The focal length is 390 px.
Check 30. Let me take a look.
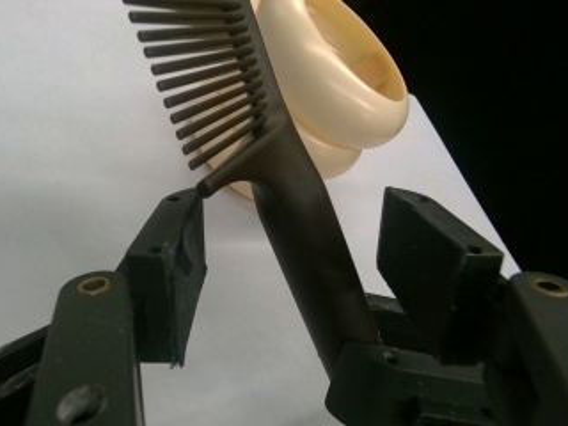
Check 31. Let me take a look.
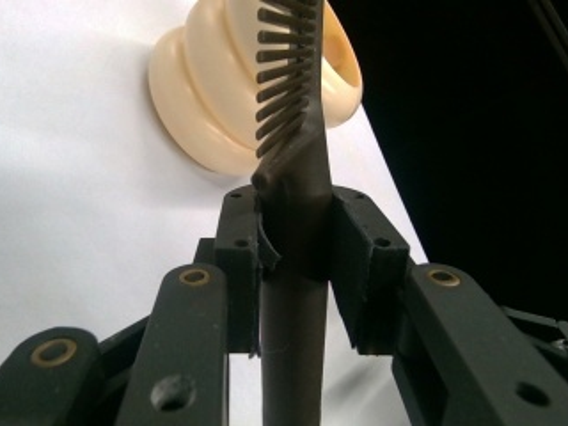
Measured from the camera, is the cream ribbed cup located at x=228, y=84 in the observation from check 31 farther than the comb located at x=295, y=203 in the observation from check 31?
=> Yes.
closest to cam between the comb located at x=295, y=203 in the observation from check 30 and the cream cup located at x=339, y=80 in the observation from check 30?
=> The comb.
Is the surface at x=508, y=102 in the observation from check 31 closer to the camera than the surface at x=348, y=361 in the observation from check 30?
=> No.
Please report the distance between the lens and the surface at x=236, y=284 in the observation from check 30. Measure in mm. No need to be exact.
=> 208 mm.
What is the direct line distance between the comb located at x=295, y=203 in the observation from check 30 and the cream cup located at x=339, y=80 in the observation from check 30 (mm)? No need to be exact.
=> 104 mm.
